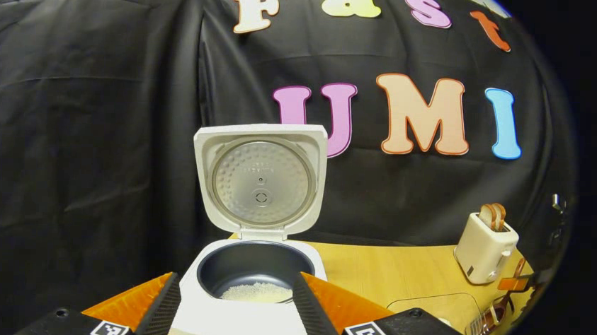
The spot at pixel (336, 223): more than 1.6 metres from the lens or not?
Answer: No.
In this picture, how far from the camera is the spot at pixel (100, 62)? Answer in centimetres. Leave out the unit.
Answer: 36.5
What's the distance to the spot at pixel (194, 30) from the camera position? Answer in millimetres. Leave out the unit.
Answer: 696
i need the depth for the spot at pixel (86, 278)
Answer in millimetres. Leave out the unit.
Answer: 309
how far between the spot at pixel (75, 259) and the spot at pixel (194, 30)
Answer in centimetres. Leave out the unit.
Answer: 100.8
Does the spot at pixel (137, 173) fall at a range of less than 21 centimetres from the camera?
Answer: No.
